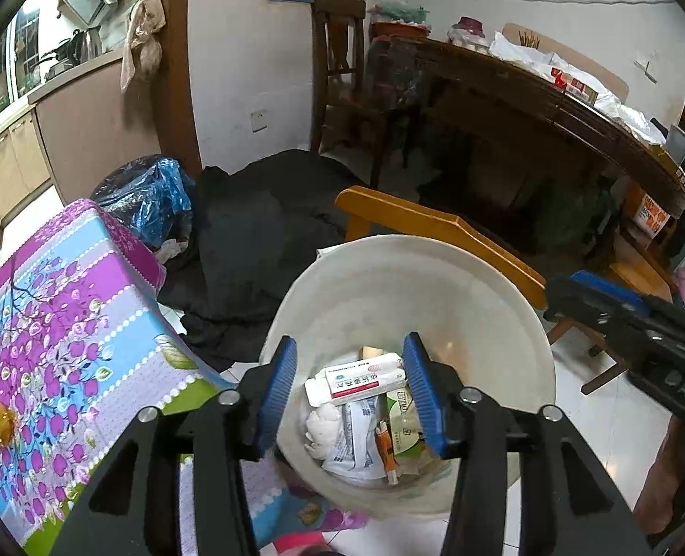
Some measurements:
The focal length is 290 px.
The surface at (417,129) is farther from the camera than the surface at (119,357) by 1135 millimetres.
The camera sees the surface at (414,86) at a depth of 1177 millimetres.
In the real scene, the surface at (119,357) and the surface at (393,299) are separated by 295 millimetres, point to point.
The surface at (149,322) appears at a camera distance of 209 millimetres.
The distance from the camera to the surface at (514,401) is 213 millimetres.
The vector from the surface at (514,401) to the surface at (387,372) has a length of 169 millimetres.
